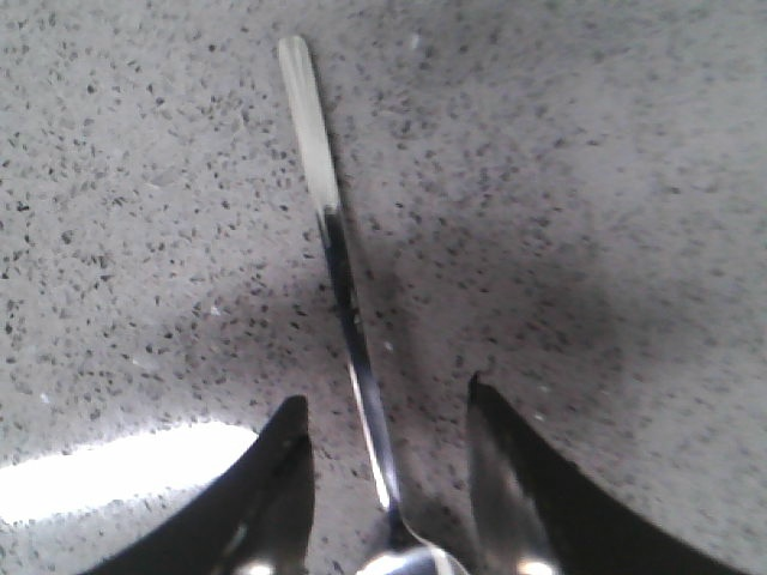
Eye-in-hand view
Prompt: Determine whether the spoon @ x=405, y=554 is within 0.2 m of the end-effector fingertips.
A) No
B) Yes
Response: B) Yes

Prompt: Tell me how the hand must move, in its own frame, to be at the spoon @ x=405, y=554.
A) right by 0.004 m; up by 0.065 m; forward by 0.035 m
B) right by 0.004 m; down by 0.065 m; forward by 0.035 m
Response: B) right by 0.004 m; down by 0.065 m; forward by 0.035 m

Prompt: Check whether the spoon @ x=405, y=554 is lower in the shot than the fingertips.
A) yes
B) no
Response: A) yes

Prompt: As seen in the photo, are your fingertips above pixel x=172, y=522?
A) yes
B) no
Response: A) yes

